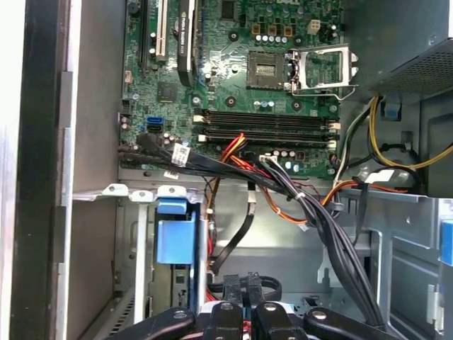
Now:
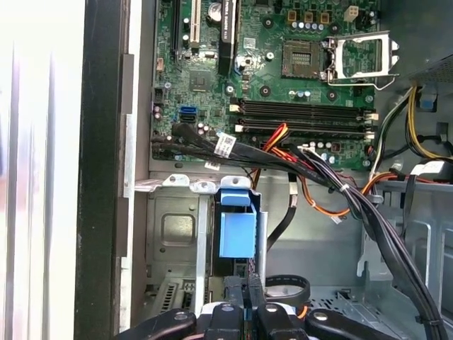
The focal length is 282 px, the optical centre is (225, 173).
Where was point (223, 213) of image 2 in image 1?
[161, 221]
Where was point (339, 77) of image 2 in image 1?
[302, 88]
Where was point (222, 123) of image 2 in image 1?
[189, 133]
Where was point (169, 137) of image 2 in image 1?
[136, 147]
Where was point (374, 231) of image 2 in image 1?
[326, 239]
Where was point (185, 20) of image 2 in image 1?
[152, 34]
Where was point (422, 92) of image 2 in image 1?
[385, 102]
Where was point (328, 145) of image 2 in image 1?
[291, 154]
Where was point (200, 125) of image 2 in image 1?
[166, 134]
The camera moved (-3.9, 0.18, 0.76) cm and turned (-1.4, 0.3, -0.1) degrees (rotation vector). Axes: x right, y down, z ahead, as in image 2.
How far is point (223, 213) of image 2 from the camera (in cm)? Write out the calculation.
In image 1: (161, 221)
Lens distortion: small
Corrected for the turn = (161, 221) rotated by (1.4, -0.3, 0.1) degrees = (160, 214)
Parallax in x = 160 - 223 = -63 px
Pixels from centre = 160 - 225 = -65 px
Depth = (focal length · move right - pixels from centre · move ahead) / parallax = (282 · (-3.9) - (-65) · 0.76) / (-63) = (-1099.8 - (-49.4)) / (-63) = -1050.4 / (-63) = 16.7 cm
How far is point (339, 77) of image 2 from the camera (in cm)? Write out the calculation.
In image 1: (302, 88)
Lens distortion: small
Corrected for the turn = (302, 88) rotated by (1.4, -0.3, 0.1) degrees = (301, 81)
Parallax in x = 301 - 339 = -38 px
Pixels from centre = 301 - 225 = 76 px
Depth = (focal length · move right - pixels from centre · move ahead) / parallax = (282 · (-3.9) - 76 · 0.76) / (-38) = (-1099.8 - 57.76) / (-38) = -1157.56 / (-38) = 30.5 cm
